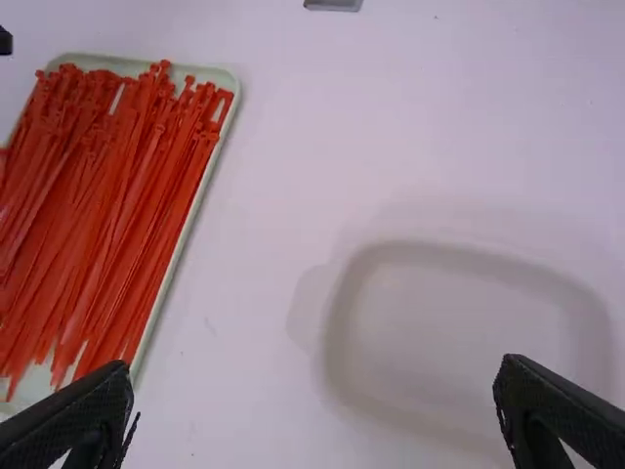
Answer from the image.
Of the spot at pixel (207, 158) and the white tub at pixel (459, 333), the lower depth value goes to the white tub at pixel (459, 333).
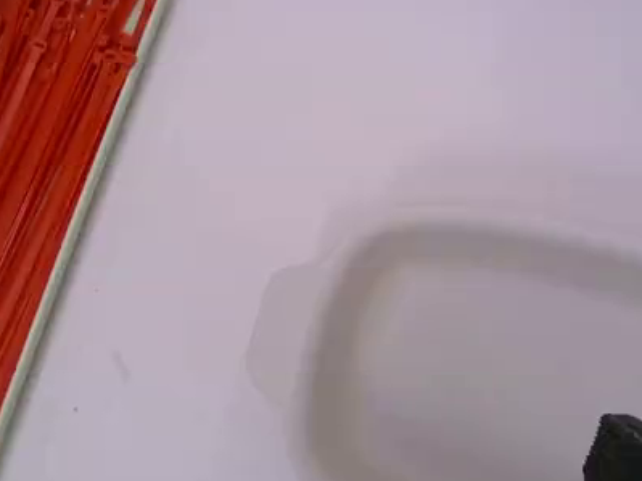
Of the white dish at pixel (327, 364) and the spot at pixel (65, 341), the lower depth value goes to the white dish at pixel (327, 364).
